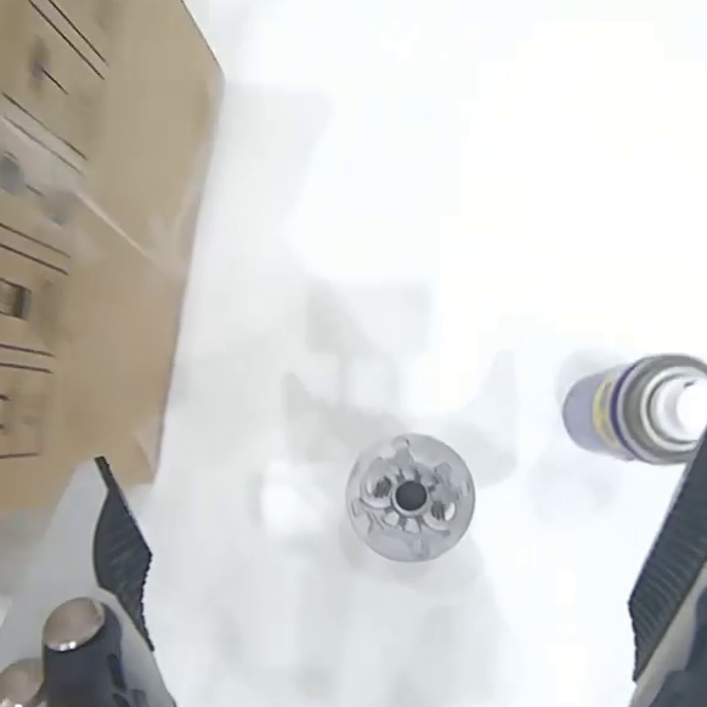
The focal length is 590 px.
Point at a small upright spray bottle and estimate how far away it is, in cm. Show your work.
Location: (634, 411)
Endpoints: (641, 462), (648, 357)
Size in the image = sqrt((648 - 641)^2 + (462 - 357)^2) = 105 px
True size ≈ 4.4 cm
Depth = focal length * true size / size in the image = 590 * 4.4 / 105 = 24.7 cm
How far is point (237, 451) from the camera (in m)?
0.326
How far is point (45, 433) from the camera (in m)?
0.232
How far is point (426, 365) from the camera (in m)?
0.323
